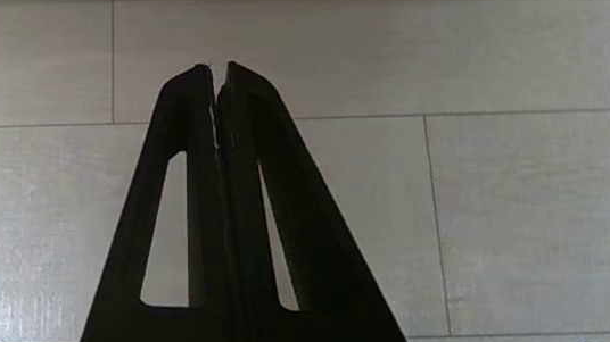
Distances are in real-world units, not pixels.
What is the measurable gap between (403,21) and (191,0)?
0.668 ft

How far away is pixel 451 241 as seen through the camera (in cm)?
70.0

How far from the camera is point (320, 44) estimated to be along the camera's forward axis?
0.721 metres

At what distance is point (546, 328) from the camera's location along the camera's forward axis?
69.6cm

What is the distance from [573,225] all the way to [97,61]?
1.486 ft

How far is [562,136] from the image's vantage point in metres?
0.736

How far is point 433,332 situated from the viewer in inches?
26.76

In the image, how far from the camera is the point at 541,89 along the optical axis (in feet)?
2.439

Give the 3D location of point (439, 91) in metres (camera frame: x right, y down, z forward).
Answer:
(0.122, -0.076, 0.728)

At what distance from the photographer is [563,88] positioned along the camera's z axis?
0.747 meters

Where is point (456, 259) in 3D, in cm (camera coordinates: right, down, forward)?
(12.8, 7.6, 69.7)

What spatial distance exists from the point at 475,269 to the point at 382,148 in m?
0.131

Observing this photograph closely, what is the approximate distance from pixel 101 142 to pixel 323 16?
0.245m

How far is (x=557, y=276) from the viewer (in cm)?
70.8

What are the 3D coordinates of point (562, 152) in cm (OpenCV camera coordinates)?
(22.7, -1.9, 73.3)

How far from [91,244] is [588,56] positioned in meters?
0.495

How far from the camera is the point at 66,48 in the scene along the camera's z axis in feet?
2.238

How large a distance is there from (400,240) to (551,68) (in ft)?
0.725
